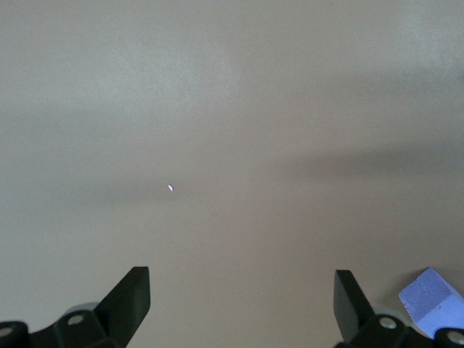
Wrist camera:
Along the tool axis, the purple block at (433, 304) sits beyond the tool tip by 204 millimeters.
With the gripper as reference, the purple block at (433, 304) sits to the right.
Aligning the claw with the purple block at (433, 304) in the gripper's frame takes 218 millimeters to the right and 124 millimeters down.
